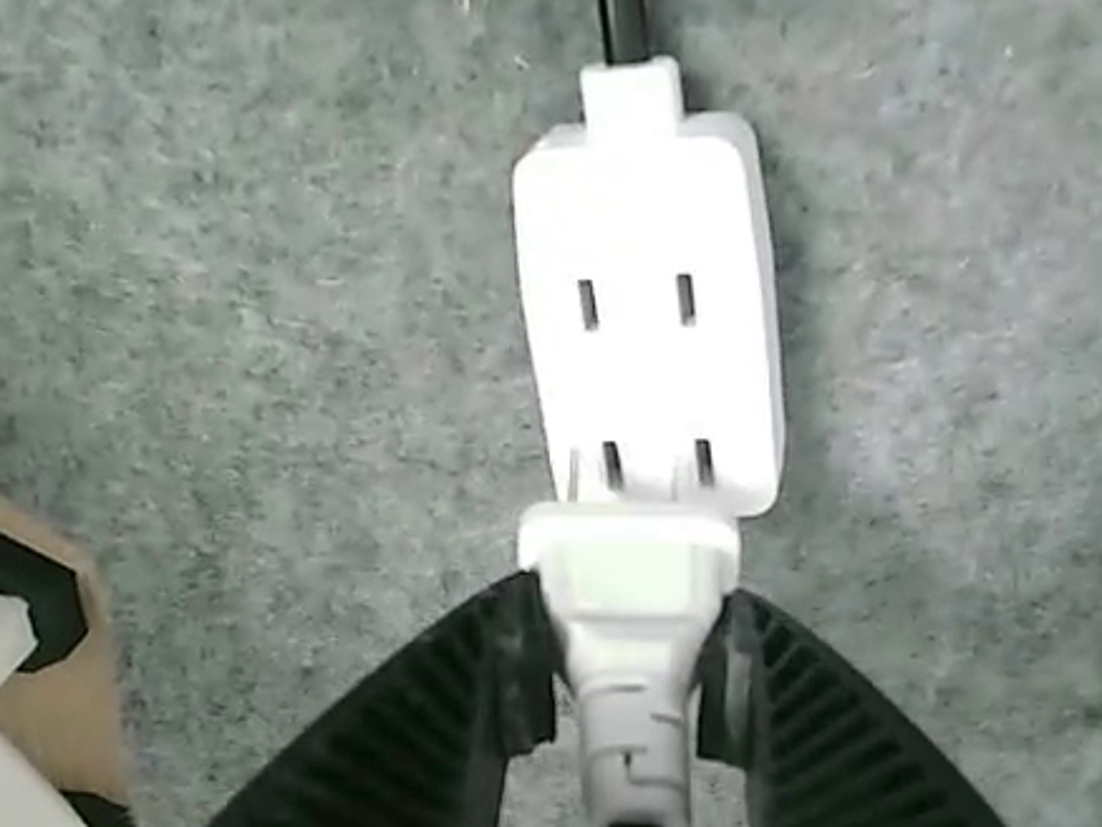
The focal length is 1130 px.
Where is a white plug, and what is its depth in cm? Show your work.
Location: (639, 202)
Opposite edges: (523, 301), (772, 282)
Apparent span = sqrt((772 - 523)**2 + (301 - 282)**2) = 250 px
Real span ~ 3.0 cm
Distance from the camera = focal length * real span / apparent span = 1130 * 3.0 / 250 = 13.6 cm
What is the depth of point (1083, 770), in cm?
19.1
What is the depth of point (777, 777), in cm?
9.9
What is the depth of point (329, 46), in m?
0.14
